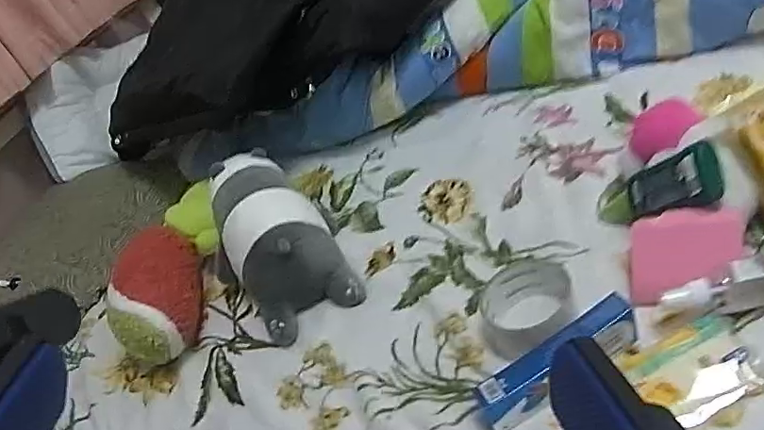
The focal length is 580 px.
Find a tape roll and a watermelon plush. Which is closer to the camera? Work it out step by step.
Tape roll: at (525, 297), depth ≈ 49.9 cm
Watermelon plush: at (157, 302), depth ≈ 64.1 cm
Depths: 49.9 < 64.1
Answer: tape roll
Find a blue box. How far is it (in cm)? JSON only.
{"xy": [531, 373], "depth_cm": 38.9}
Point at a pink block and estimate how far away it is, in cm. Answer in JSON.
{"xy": [686, 245], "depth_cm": 40.4}
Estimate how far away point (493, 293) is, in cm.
49.2
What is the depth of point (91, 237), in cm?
100.1
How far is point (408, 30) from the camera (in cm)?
83.3
